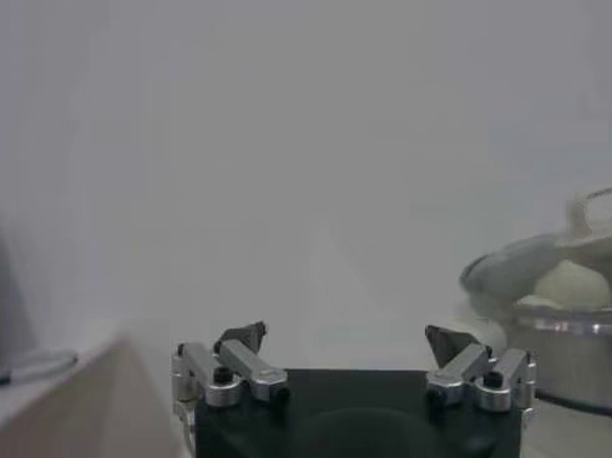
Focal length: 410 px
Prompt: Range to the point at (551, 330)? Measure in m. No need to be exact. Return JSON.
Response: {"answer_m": 0.27}

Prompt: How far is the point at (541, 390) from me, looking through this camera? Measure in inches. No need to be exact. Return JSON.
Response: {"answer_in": 12}

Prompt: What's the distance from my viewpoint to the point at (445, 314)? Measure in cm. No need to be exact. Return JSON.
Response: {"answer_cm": 64}

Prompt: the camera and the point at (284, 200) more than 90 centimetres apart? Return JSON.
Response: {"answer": false}

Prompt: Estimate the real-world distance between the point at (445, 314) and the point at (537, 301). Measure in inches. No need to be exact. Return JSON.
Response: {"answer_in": 9}

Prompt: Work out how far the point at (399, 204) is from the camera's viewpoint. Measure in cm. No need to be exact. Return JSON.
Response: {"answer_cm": 64}

